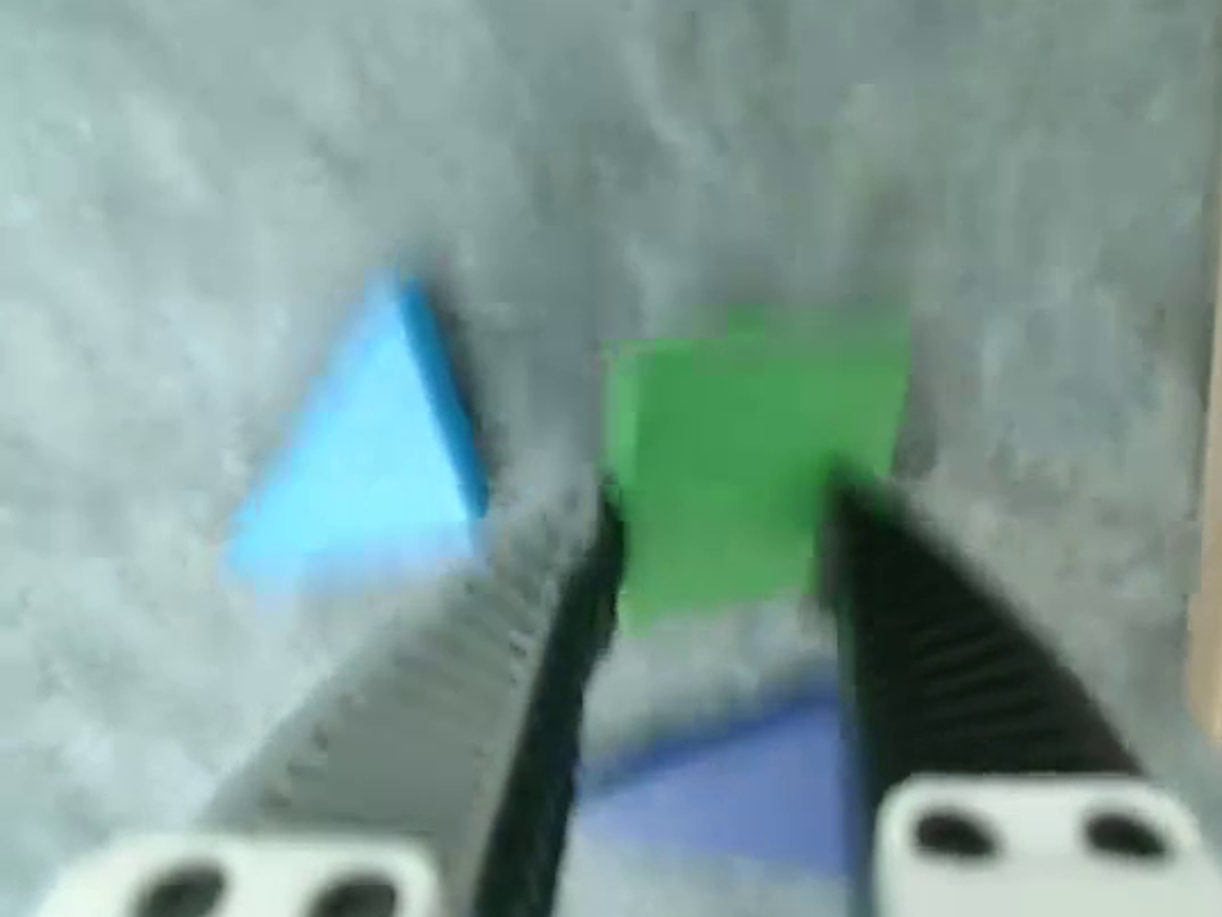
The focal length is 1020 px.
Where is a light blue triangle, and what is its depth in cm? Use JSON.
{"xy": [367, 469], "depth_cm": 11.9}
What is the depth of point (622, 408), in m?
0.11
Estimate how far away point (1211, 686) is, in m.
0.14
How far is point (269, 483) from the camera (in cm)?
12.3
